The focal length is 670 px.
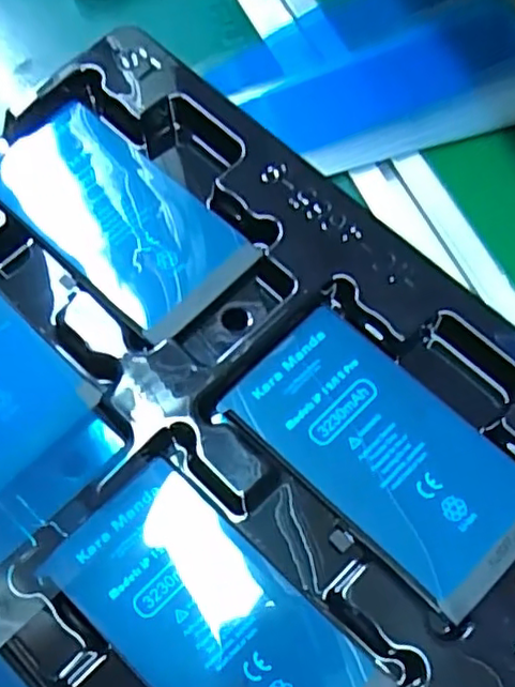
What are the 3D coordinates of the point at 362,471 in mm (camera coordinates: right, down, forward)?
(28, 36, 175)

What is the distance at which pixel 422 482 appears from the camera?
173 mm

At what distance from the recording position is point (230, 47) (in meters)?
0.414

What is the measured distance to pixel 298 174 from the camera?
210 millimetres

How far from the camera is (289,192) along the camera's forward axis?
0.208 m

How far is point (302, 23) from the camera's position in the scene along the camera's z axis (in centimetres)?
41.8

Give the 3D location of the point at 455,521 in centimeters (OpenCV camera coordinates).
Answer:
(5.1, 4.8, 16.8)

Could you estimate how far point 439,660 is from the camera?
150mm

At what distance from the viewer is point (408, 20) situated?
1.351 feet

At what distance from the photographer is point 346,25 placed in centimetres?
41.5

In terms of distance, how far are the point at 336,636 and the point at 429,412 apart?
0.213ft

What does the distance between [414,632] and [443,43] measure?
345 millimetres

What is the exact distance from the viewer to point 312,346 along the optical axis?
0.192 m

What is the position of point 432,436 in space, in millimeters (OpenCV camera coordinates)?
(47, 27, 179)
